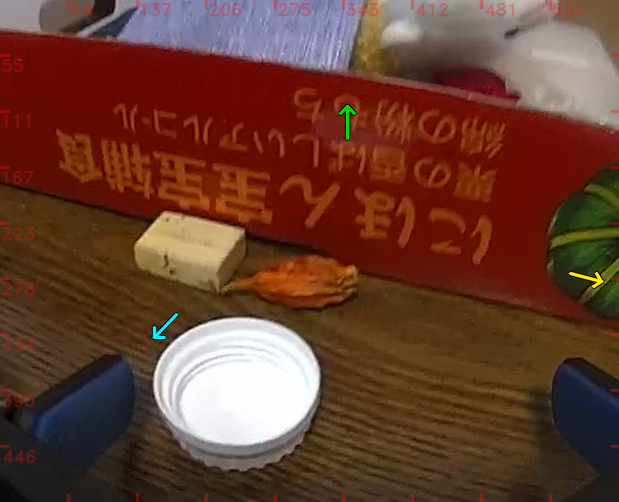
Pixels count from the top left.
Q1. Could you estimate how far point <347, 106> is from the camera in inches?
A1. 6.9 inches

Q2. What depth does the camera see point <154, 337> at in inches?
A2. 7.5 inches

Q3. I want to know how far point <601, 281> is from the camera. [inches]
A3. 7.2 inches

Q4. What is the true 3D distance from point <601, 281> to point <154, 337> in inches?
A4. 5.4 inches

